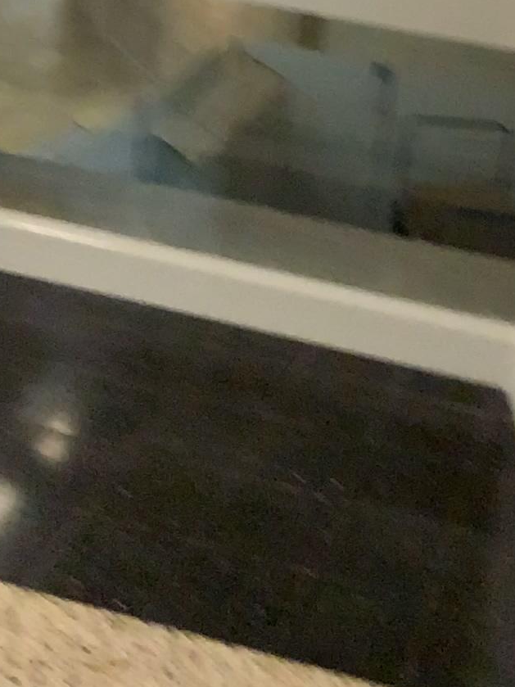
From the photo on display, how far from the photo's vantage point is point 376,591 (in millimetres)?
2170

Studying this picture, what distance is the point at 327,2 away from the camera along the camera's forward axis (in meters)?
2.11

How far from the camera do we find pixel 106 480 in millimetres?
2370

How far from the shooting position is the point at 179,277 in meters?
2.89

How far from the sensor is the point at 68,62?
2.79m

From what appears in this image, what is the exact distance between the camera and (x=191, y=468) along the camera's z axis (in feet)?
7.95

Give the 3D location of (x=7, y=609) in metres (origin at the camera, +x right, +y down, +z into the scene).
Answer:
(-0.37, 0.39, 2.08)

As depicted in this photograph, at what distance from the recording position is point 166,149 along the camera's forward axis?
3226 millimetres

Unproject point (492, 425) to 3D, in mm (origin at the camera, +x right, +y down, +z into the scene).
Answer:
(469, 163, 2616)

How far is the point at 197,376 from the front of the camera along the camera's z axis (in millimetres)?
2694

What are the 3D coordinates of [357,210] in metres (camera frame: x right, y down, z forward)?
(0.23, -0.30, 2.98)

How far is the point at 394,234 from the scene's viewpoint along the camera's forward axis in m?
2.98
